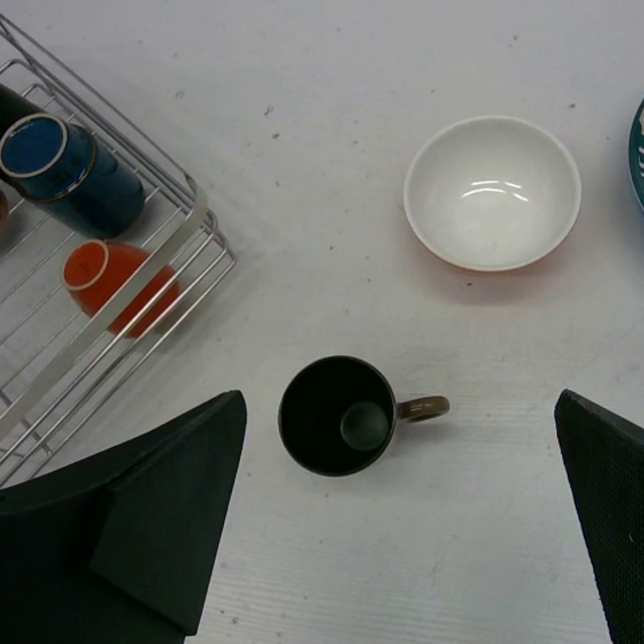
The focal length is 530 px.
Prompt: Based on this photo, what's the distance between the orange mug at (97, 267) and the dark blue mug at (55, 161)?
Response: 74mm.

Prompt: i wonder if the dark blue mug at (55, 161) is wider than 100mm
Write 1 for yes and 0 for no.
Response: 0

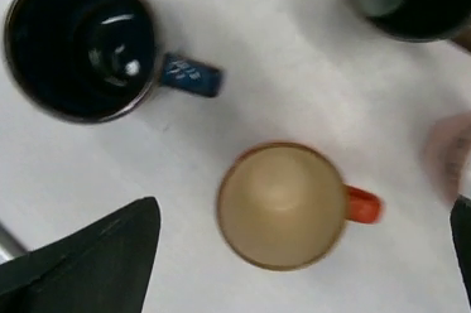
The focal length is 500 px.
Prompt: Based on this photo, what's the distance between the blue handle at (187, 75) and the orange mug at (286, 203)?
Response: 94mm.

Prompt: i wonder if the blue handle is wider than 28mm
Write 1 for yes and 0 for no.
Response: 0

